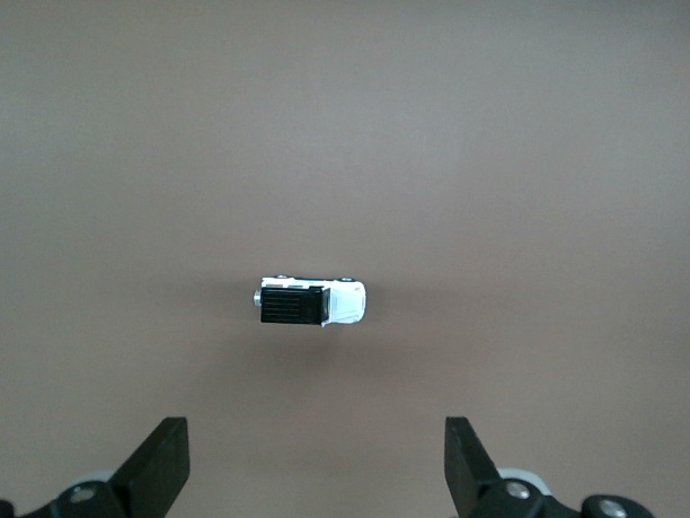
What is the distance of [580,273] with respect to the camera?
21.00 inches

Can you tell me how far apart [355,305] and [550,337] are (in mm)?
253

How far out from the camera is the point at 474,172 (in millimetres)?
517

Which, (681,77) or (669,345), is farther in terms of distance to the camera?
(669,345)

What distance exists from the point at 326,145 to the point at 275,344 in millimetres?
254

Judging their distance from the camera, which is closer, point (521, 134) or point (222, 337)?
point (521, 134)

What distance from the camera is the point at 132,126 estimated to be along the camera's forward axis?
1.676ft

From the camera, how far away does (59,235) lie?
0.531 m

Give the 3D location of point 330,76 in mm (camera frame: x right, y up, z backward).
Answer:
(-16, 209, -500)

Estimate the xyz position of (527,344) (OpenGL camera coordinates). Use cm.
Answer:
(22.9, -10.8, -54.8)

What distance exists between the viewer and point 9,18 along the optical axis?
1.615 feet

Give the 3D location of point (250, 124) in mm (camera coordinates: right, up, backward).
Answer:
(-110, 157, -510)

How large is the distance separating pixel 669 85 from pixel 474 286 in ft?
1.041

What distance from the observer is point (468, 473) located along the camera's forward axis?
12.0 centimetres

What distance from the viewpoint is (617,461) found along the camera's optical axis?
22.33 inches

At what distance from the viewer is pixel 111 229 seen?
1.738 ft

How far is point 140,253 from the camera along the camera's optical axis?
0.535m

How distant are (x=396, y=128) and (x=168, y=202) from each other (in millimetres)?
285

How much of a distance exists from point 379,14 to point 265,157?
20.6 cm

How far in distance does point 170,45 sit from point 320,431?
0.503m
